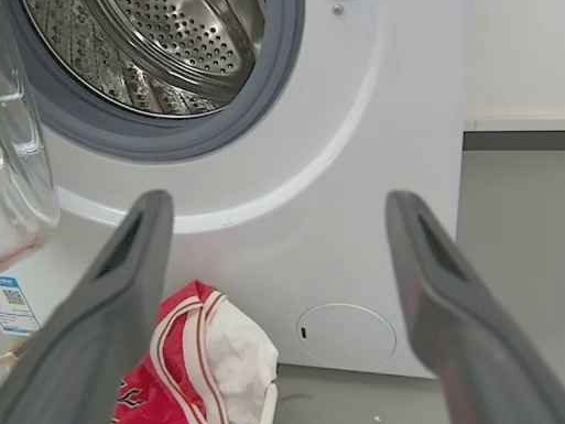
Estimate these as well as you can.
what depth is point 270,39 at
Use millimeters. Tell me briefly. Relative to the camera, point 270,39 sits at a depth of 461 millimeters.
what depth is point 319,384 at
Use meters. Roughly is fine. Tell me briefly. Point 319,384 sits 0.70 meters from the camera.
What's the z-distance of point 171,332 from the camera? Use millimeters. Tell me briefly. From the lens, point 171,332 is about 576 millimeters away.
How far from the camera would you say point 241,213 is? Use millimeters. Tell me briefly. Relative to the camera, point 241,213 sits at a depth of 564 millimeters.
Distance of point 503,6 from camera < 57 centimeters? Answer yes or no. No.
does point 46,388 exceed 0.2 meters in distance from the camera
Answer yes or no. No.
